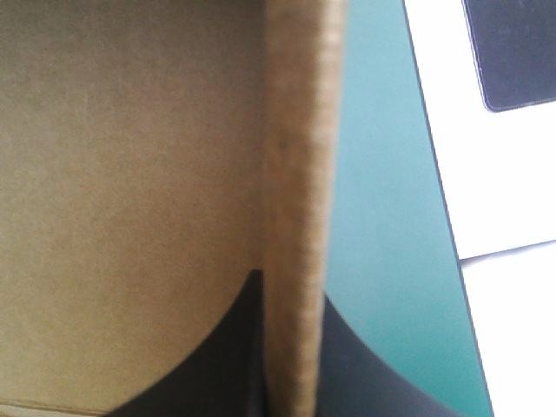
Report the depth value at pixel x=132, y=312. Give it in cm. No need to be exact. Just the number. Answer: 17
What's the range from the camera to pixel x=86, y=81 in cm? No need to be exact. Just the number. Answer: 15
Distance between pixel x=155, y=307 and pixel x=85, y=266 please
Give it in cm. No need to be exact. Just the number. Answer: 3
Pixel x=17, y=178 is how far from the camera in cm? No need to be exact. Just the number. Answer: 16
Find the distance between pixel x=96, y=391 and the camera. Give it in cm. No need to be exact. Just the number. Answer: 18
